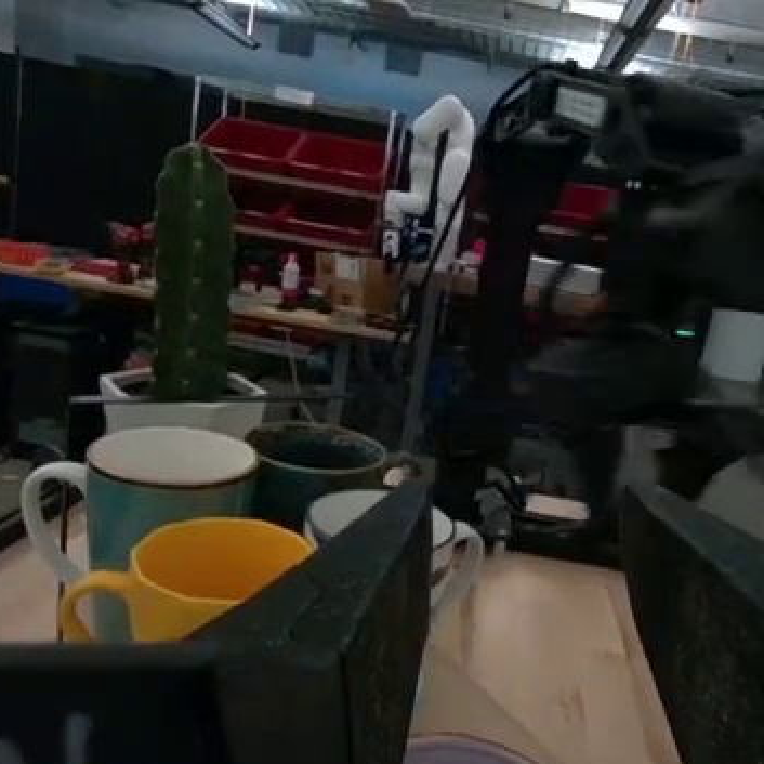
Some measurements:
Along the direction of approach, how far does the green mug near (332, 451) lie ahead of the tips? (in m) ~0.373 m
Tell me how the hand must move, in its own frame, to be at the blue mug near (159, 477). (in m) left by 0.184 m, down by 0.117 m, forward by 0.248 m
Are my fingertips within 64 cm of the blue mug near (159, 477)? yep
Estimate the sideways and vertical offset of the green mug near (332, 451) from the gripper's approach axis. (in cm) left by 11.6 cm, down by 15.8 cm
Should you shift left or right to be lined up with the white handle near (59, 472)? left
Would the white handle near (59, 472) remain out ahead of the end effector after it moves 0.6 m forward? nope
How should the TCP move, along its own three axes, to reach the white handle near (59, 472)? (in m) left by 0.260 m, down by 0.130 m, forward by 0.279 m
